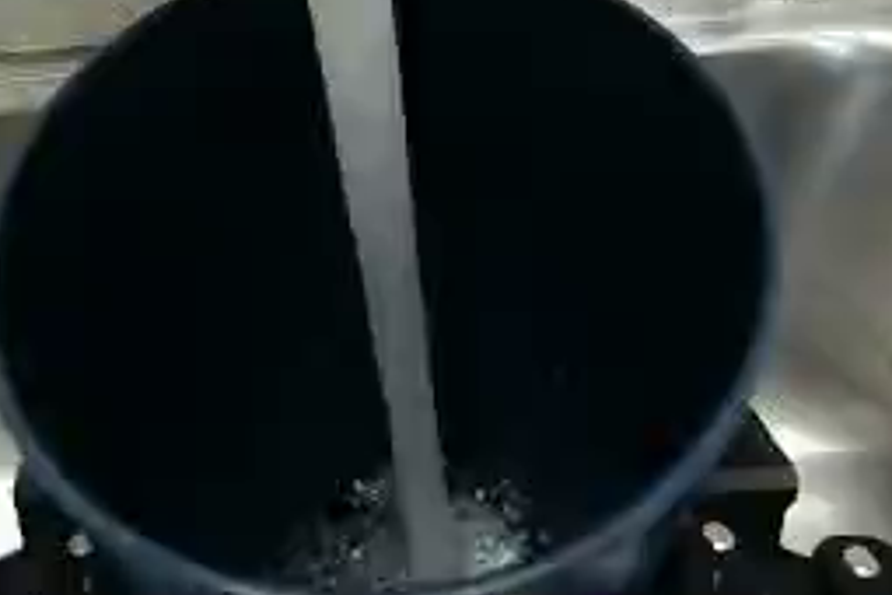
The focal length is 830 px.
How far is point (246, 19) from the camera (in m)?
0.124
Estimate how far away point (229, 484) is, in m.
0.160
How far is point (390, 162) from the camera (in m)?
0.116
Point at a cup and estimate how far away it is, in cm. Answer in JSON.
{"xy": [173, 292], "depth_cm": 13.5}
